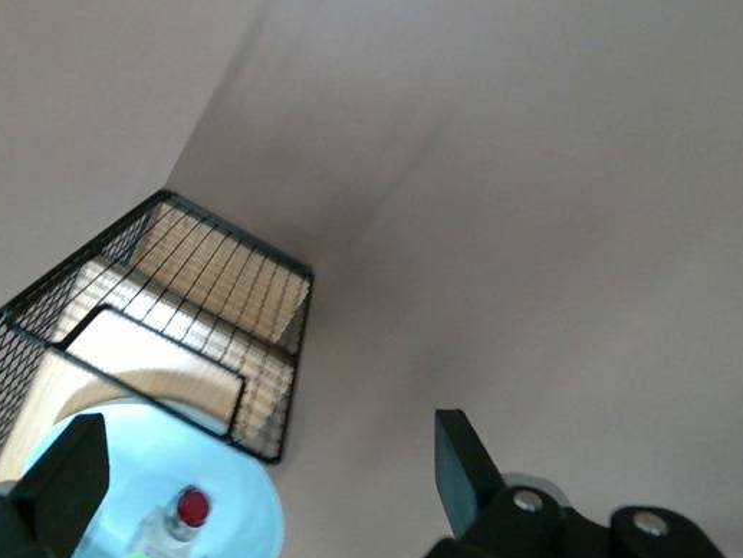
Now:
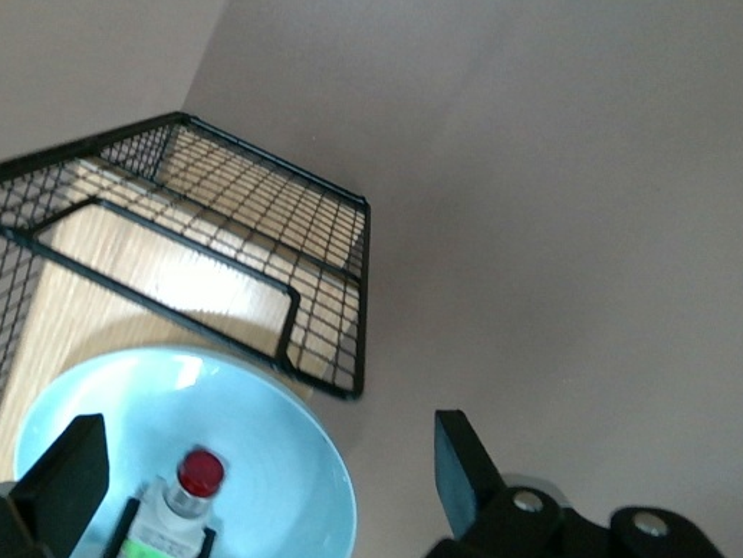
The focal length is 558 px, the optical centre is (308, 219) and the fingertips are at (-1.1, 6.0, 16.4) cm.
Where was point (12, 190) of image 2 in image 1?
[46, 300]
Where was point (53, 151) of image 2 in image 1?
[73, 258]
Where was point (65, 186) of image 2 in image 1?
[81, 292]
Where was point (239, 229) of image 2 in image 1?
[208, 318]
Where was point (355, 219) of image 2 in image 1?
[301, 288]
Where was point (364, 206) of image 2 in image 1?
[309, 275]
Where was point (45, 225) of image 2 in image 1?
[73, 337]
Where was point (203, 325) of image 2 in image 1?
[174, 412]
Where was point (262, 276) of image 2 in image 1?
[220, 366]
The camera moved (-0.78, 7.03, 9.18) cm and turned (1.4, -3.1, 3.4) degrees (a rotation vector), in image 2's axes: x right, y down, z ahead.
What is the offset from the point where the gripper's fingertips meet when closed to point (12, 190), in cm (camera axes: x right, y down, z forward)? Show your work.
In image 1: (46, 300)
Lens distortion: small
Without the rotation = (46, 300) rotated by (-1.4, 3.1, -3.4) degrees = (86, 326)
Parallax in y = 326 − 190 = 136 px
Pixels from centre = 326 − 219 = 107 px
Depth = (focal length × move down − pixels from centre × move ahead) ÷ parallax = (558 × 7.03 − 107 × 9.18) ÷ 136 = (3922.74 − 982.26) ÷ 136 = 2940.48 ÷ 136 = 21.6 cm
Right of the camera = (x − centre x) × depth ÷ focal length = (12 − 308) × 21.6 ÷ 558 = -11.5 cm
Down from the camera = (y − centre y) × depth ÷ focal length = (190 − 219) × 21.6 ÷ 558 = -1.1 cm
From the fingertips = (right, down, depth) − fingertips = (-11.5, -1.1, 21.6) − (-1.1, 6.0, 16.4) = (-10.4, -7.1, 5.2) cm
Between the fingers? no
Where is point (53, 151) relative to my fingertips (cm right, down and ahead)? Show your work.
In image 1: (73, 258)
Lens distortion: small
Without the rotation = (73, 258) rotated by (-1.4, 3.1, -3.4) degrees = (110, 284)
Parallax in y = 284 − 151 = 133 px
Pixels from centre = 284 − 219 = 65 px
Depth = (focal length × move down − pixels from centre × move ahead) ÷ parallax = (558 × 7.03 − 65 × 9.18) ÷ 133 = (3922.74 − 596.7) ÷ 133 = 3326.04 ÷ 133 = 25.0 cm
Right of the camera = (x − centre x) × depth ÷ focal length = (53 − 308) × 25.0 ÷ 558 = -11.4 cm
Down from the camera = (y − centre y) × depth ÷ focal length = (151 − 219) × 25.0 ÷ 558 = -3.0 cm
From the fingertips = (right, down, depth) − fingertips = (-11.4, -3.0, 25.0) − (-1.1, 6.0, 16.4) = (-10.3, -9.0, 8.6) cm
Between the fingers? no
